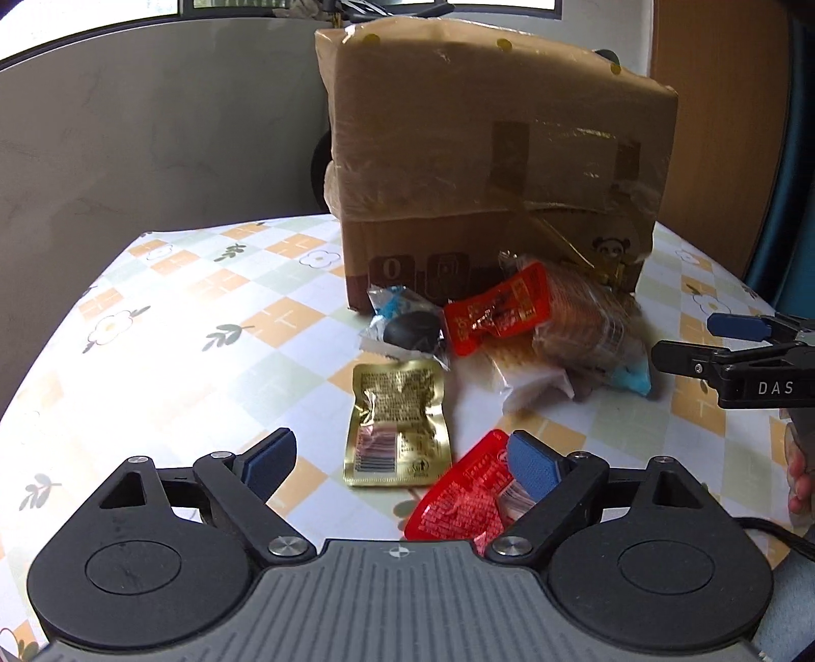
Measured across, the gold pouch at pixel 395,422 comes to 5.6 cm.
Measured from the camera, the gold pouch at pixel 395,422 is 21.8 cm away.
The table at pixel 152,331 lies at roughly 29.3 cm from the camera.
